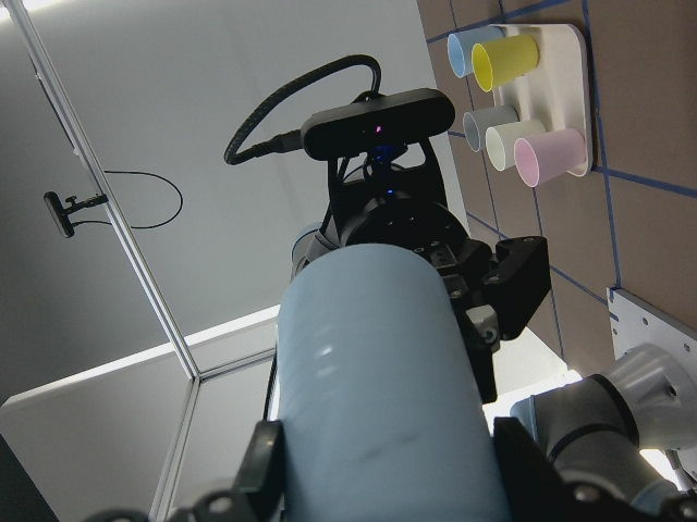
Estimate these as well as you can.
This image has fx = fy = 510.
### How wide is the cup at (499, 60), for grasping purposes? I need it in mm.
66 millimeters or so.

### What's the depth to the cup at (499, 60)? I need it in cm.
I'd say 78.8 centimeters.

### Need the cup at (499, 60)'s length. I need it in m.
Maybe 0.102 meters.

